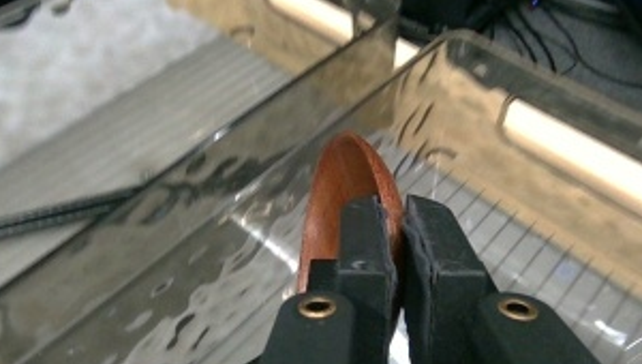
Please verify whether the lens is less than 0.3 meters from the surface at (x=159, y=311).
Yes

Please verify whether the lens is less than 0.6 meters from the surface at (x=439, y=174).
Yes

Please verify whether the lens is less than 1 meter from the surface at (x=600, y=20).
No

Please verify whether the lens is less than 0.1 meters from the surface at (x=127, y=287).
No

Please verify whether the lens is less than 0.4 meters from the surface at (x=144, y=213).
Yes

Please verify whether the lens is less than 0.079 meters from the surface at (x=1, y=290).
No

